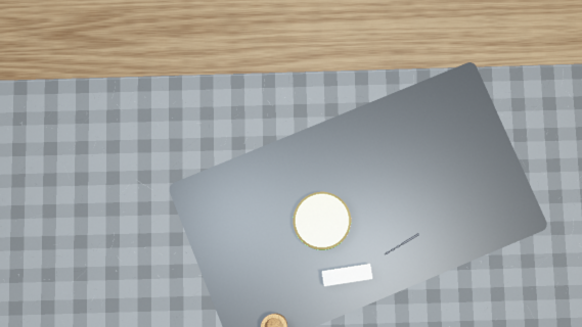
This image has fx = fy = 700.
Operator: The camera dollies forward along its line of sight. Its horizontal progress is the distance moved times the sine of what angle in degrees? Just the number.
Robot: 9
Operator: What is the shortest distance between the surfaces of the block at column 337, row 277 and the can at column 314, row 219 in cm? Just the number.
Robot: 3.0
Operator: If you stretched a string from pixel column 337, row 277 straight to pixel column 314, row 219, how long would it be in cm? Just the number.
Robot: 9.0
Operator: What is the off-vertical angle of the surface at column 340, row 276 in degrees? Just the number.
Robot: 90
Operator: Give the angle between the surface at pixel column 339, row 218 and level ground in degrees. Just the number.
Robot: 0
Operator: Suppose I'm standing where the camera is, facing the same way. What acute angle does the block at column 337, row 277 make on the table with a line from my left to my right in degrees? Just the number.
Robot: 8
